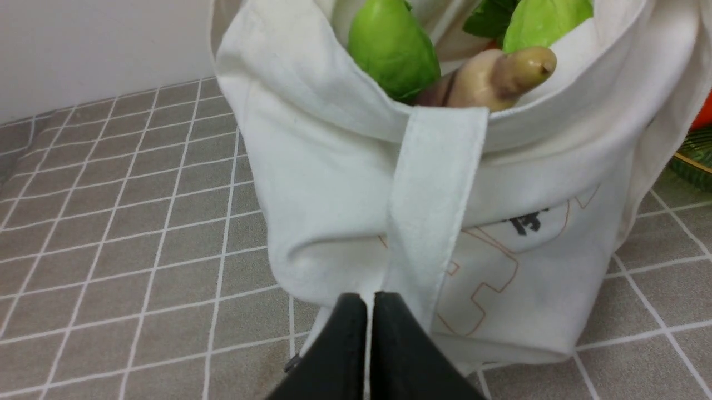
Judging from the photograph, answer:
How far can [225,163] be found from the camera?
1.416 ft

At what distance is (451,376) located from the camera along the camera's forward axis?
80mm

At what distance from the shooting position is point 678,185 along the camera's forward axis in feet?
1.076

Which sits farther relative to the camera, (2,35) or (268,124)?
(2,35)

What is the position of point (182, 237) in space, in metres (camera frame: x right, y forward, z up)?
(-0.129, 0.369, -0.023)

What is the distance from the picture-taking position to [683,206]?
0.314 meters

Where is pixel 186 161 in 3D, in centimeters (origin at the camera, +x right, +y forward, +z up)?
(-15.2, 44.5, 4.0)

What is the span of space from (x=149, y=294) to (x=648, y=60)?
305mm

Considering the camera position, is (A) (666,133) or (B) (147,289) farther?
(B) (147,289)

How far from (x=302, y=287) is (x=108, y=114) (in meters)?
0.460

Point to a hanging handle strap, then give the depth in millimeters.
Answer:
[431, 211], 121 millimeters

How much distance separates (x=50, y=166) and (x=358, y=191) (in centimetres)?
43.2

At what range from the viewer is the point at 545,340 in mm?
199

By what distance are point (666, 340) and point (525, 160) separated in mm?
154

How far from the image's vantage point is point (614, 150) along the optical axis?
17.2 centimetres

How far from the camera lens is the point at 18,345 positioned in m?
0.317

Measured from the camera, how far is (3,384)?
11.65 inches

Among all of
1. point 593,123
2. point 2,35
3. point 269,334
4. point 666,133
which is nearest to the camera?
point 593,123
